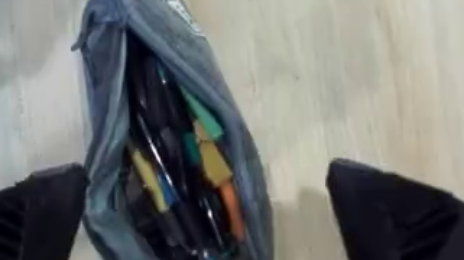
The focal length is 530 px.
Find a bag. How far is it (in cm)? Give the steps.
Position in the image: (135, 7)
Edge pixels: (92, 141), (237, 110)
Span in pixels = sqrt((237 - 92)^2 + (141 - 110)^2) = 148 px
Real span ≈ 8.9 cm
Depth = focal length * real span / span in pixels = 530 * 8.9 / 148 = 31.9 cm
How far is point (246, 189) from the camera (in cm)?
30.8
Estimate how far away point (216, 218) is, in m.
0.372
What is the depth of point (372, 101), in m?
0.401
